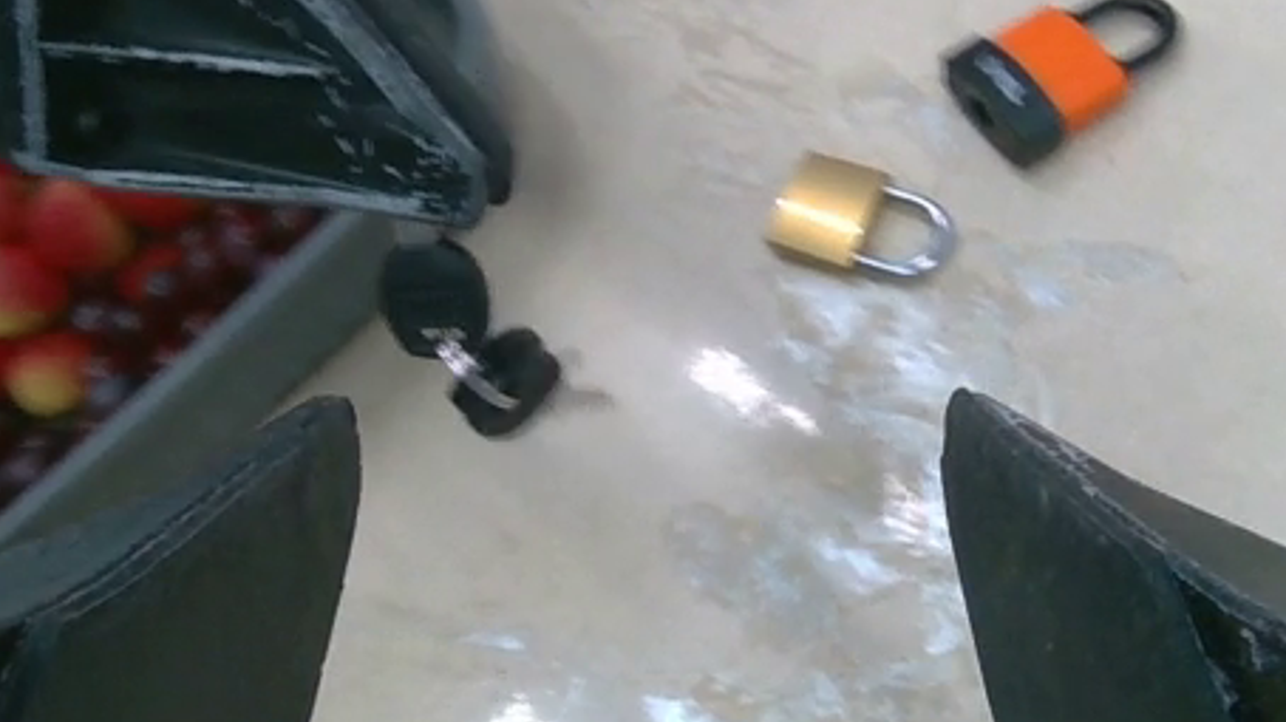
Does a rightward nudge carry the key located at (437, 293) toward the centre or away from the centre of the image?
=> Toward the centre
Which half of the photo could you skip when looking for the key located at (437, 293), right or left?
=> Right
